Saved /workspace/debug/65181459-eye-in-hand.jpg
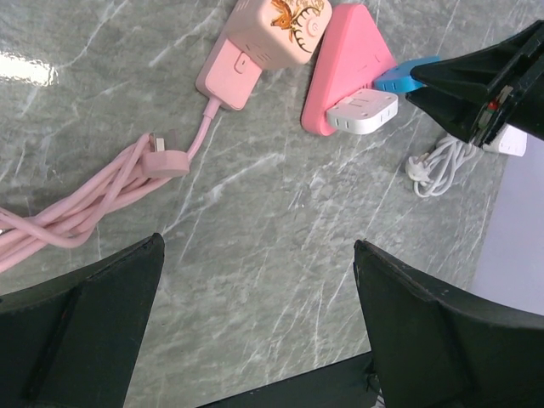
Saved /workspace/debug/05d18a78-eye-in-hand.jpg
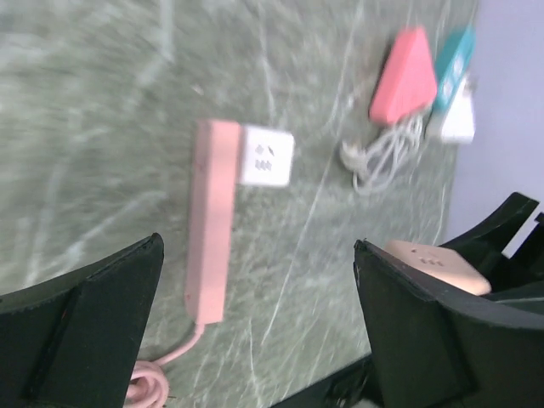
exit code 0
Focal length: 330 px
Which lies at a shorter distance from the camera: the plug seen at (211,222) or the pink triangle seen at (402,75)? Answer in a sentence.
Checking the plug seen at (211,222) against the pink triangle seen at (402,75), the one with less depth is the plug.
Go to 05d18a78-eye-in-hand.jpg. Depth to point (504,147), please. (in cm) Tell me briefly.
Along the camera's viewing axis, point (504,147) is 65.5 cm out.
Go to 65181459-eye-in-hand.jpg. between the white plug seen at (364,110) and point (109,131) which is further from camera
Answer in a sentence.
When the white plug seen at (364,110) and point (109,131) are compared by camera distance, the farther is the white plug seen at (364,110).
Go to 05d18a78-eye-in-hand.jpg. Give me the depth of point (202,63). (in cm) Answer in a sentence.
From where the picture was taken, point (202,63) is about 32.6 cm away.
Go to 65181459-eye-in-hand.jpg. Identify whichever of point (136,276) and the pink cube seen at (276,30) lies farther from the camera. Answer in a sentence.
From the camera's viewpoint, the farther of point (136,276) and the pink cube seen at (276,30) is the pink cube seen at (276,30).
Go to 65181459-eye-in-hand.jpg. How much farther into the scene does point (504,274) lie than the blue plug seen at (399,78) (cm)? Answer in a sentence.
Compared with the blue plug seen at (399,78), point (504,274) is farther from the lens by 40.7 cm.
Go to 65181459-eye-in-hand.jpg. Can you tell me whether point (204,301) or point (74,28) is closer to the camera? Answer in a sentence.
Of point (204,301) and point (74,28), the one in front from the camera's view is point (74,28).
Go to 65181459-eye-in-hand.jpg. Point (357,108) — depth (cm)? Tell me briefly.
Point (357,108) is at a depth of 33.4 cm.
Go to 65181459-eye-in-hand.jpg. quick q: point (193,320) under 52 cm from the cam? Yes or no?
Yes
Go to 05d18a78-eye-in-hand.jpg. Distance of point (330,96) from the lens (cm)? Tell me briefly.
The camera depth at point (330,96) is 44.3 cm.
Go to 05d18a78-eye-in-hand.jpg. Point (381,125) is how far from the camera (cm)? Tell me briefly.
The range from the camera to point (381,125) is 51.5 cm.
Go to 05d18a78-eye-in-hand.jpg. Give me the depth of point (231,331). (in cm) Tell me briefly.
Point (231,331) appears at a camera distance of 40.4 cm.
